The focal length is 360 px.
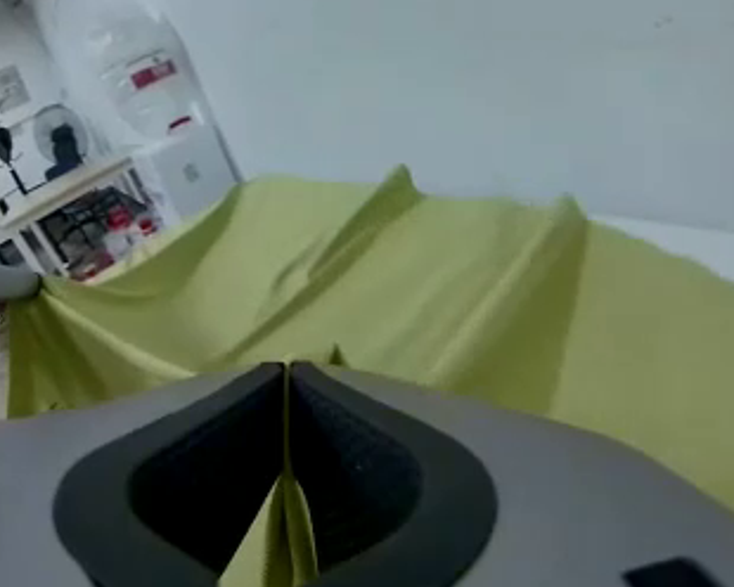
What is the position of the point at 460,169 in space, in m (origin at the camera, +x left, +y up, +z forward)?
(-0.180, 0.221, 0.638)

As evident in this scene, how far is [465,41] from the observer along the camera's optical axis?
45.8cm

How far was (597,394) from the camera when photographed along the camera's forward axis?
24.2 cm

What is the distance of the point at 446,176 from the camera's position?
2.199 feet

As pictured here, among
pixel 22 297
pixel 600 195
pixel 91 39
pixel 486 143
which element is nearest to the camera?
pixel 22 297

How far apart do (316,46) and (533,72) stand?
17.62 inches

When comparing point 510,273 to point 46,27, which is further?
point 46,27

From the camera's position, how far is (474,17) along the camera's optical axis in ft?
1.383

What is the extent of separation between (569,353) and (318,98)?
28.14 inches

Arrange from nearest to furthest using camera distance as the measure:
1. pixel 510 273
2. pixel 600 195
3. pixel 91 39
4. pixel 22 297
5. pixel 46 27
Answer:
pixel 22 297 → pixel 510 273 → pixel 600 195 → pixel 91 39 → pixel 46 27

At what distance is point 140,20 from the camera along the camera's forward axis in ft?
2.656

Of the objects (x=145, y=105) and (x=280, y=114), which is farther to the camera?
(x=145, y=105)

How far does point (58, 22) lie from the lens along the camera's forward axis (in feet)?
5.567

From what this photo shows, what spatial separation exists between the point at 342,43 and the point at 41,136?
4.026 meters

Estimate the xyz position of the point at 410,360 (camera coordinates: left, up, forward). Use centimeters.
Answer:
(-3.5, -5.4, 30.1)

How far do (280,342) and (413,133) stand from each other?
0.489 metres

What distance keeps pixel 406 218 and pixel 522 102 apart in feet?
0.882

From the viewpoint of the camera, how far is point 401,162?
712mm

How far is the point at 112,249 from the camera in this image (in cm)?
145.5

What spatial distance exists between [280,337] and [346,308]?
0.071 m

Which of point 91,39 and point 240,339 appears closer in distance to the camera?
point 240,339

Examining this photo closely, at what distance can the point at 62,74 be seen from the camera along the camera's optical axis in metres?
2.508

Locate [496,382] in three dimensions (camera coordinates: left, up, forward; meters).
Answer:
(-0.094, -0.067, 0.273)
